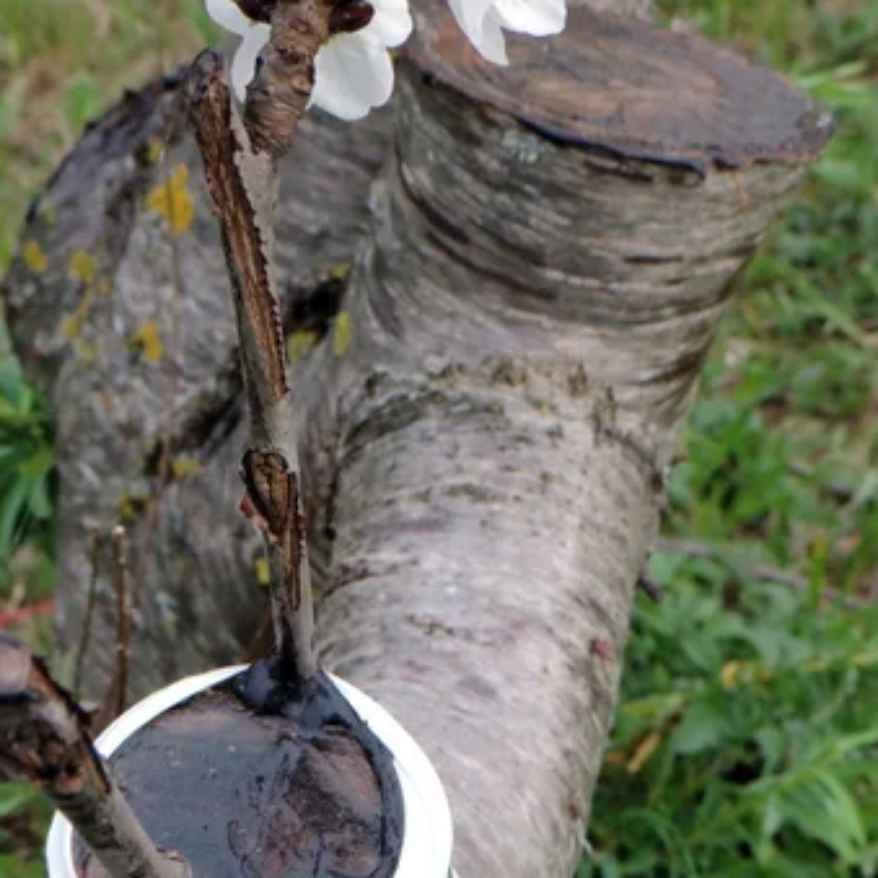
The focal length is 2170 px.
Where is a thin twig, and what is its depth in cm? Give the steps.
Position in the image: (257, 361)
Endpoints: (211, 50), (304, 687)
Size in pixels = sqrt((304 - 211)^2 + (687 - 50)^2) = 644 px
Actual size: about 7.9 cm
Depth = focal length * actual size / size in pixels = 2170 * 7.9 / 644 = 26.6 cm
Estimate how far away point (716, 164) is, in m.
0.42
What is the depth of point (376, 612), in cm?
39.5
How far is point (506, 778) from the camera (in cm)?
36.5
